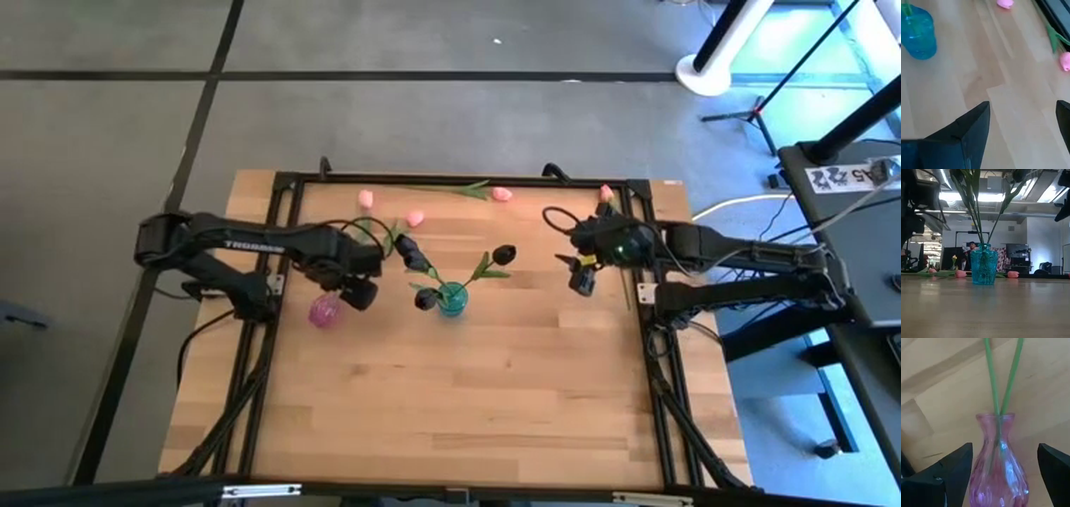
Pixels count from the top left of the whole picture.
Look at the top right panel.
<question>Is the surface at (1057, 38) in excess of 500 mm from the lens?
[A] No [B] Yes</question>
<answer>[A]</answer>
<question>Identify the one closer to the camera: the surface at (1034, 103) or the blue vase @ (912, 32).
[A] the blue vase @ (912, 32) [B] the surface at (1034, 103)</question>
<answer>[A]</answer>
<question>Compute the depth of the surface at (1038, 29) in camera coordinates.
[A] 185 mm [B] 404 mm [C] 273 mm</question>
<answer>[B]</answer>
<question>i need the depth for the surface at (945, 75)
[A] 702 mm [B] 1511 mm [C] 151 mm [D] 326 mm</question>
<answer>[D]</answer>
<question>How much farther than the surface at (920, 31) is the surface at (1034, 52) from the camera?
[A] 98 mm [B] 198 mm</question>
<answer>[A]</answer>
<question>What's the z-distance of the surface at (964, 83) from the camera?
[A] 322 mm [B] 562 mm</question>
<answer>[A]</answer>
